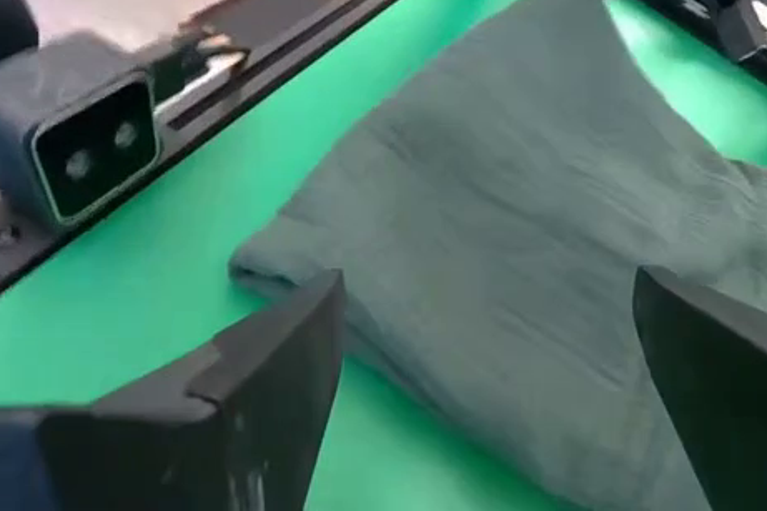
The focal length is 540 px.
> How should I move, left or right, to get my gripper in line with the cloth seen at (524,180)? Answer in JSON.
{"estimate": "right"}
> how far ahead along the gripper direction is the cloth seen at (524,180)
[m] Answer in JSON.
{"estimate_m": 0.12}
